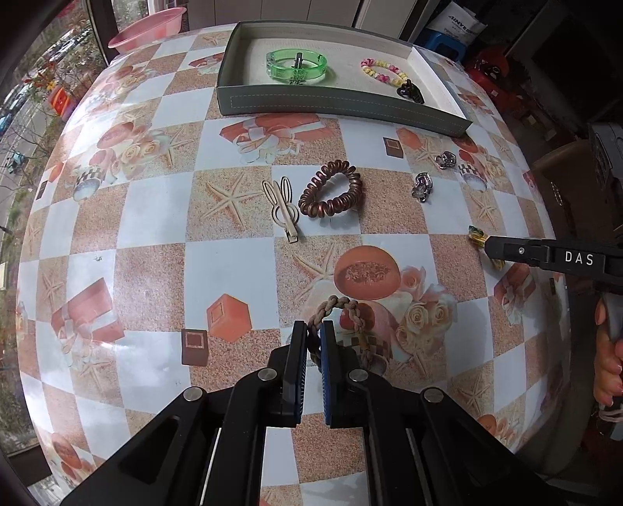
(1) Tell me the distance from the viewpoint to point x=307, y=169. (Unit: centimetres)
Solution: Somewhere near 18.8 cm.
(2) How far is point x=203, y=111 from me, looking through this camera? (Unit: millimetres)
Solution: It's 187 mm away.
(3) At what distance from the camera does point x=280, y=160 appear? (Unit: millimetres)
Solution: 186 mm.
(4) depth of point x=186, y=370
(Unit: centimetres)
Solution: Estimated at 13.7 cm.
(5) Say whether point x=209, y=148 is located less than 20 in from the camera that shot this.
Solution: Yes.
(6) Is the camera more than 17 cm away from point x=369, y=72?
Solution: Yes.
